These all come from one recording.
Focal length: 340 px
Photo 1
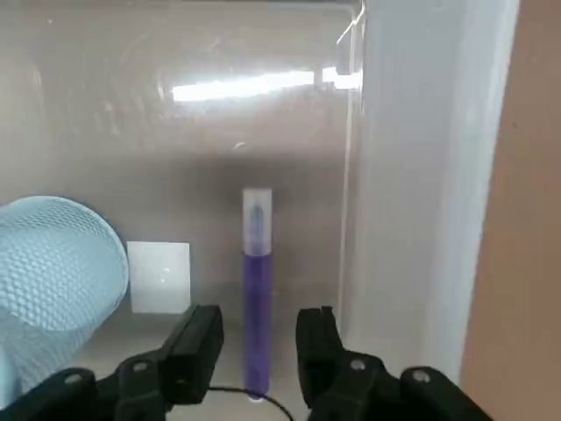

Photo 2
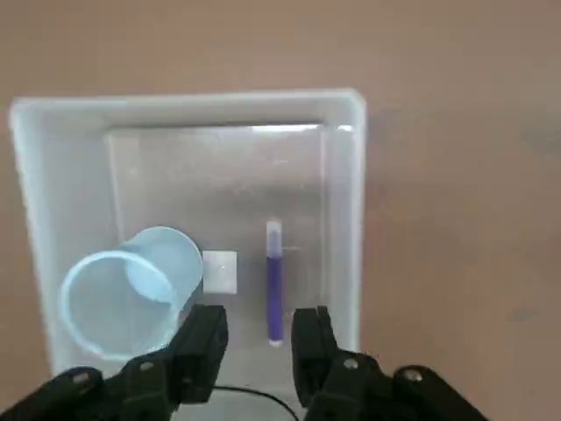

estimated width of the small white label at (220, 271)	1.3 in
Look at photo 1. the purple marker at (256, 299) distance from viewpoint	8.0 in
